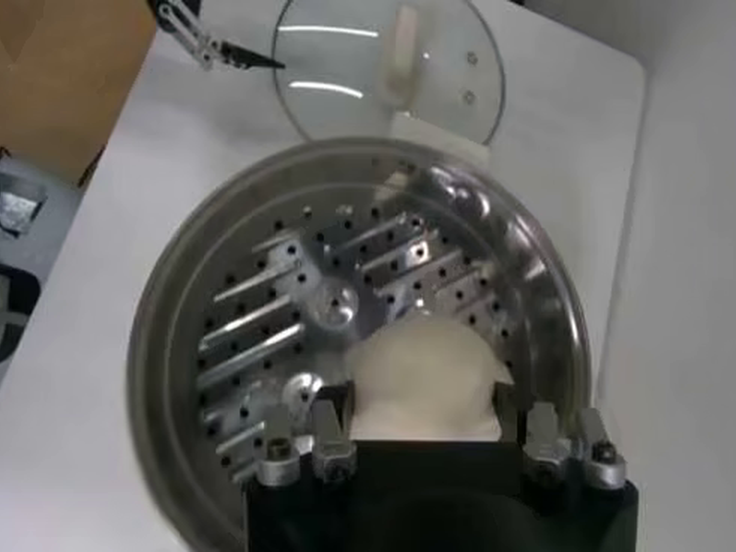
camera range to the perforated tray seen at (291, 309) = 37.5 centimeters
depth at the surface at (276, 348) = 36.7 centimeters
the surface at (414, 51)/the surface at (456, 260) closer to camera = the surface at (456, 260)
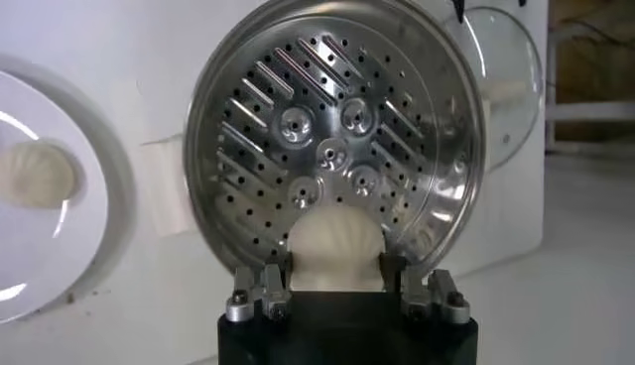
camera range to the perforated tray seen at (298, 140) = 34.8 centimeters
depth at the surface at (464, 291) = 59.0 centimeters
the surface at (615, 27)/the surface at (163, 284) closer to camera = the surface at (163, 284)
